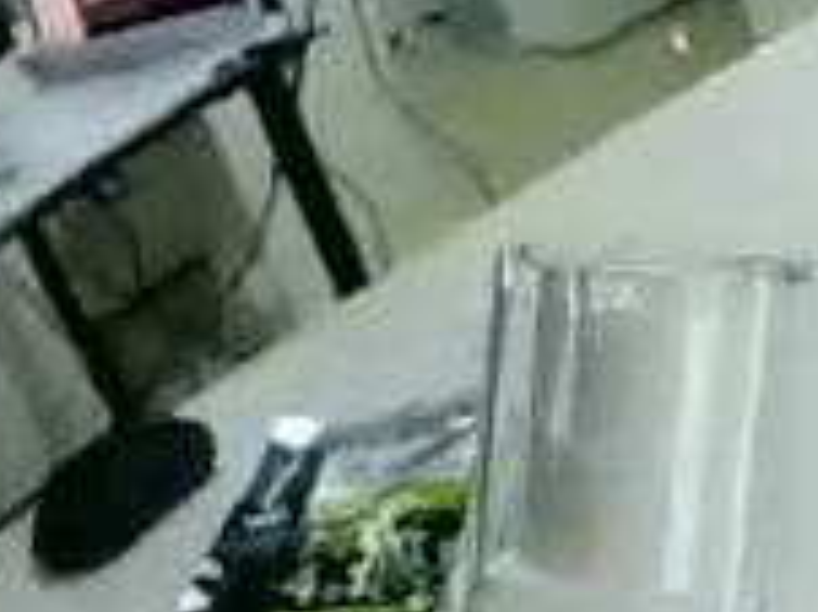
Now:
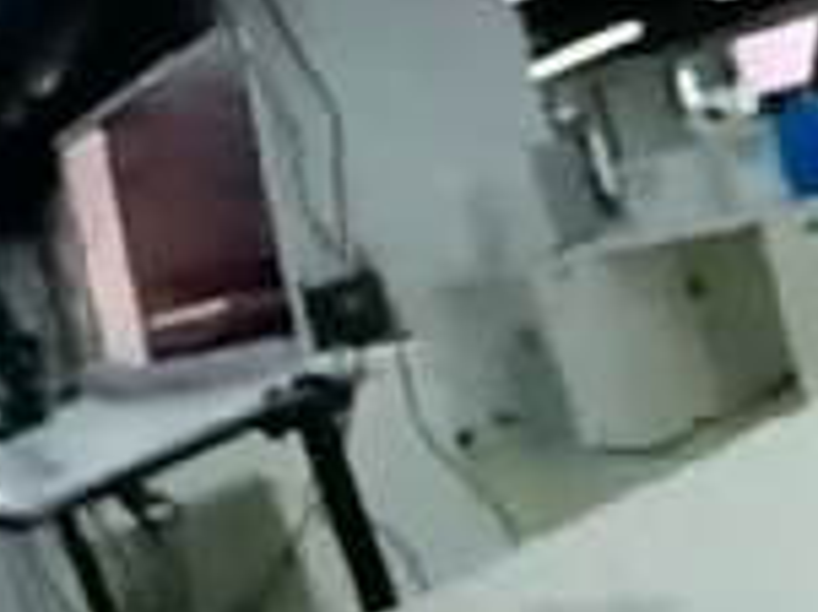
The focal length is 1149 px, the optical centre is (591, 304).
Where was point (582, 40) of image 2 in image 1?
out of view
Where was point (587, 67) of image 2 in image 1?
out of view
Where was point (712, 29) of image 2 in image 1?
out of view
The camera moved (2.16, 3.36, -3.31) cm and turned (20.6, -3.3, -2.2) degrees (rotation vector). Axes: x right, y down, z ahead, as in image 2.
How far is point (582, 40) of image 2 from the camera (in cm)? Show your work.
In image 1: out of view, so can't triangulate
Estimated depth ~ 529.8 cm
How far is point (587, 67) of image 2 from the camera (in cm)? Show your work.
In image 1: out of view, so can't triangulate
Estimated depth ~ 533.4 cm
